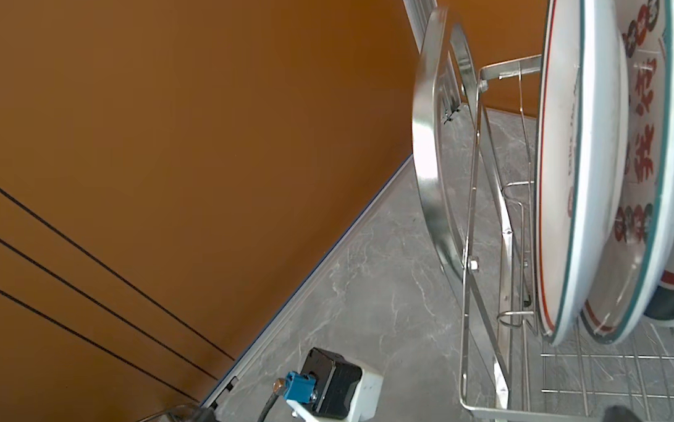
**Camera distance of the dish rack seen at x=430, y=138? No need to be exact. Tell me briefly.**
Close to 20 centimetres.

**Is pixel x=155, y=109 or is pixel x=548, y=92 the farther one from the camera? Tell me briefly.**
Looks like pixel x=155, y=109.

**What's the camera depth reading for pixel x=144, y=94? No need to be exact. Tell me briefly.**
That's 53 centimetres.

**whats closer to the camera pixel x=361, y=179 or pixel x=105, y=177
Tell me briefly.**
It's pixel x=105, y=177.

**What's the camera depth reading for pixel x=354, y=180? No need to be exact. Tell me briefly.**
78 centimetres.

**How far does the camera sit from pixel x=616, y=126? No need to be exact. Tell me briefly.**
Looks like 12 centimetres.

